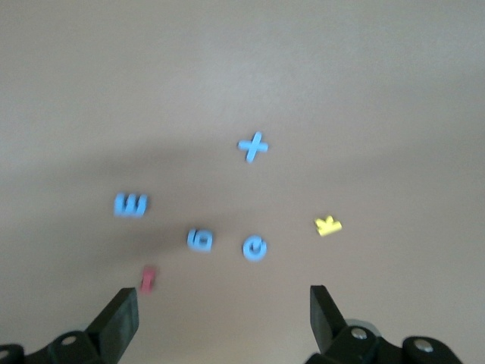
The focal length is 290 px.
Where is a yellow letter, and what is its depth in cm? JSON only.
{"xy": [328, 224], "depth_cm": 39.9}
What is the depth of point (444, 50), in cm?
37.7
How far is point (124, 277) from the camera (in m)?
0.383
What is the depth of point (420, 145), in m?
0.401
